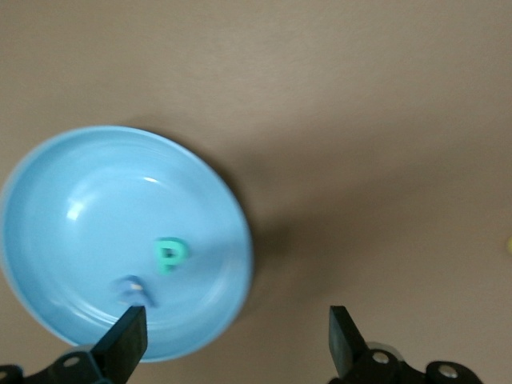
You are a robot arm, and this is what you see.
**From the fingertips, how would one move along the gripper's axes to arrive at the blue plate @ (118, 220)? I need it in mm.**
left: 105 / up: 34 / forward: 92

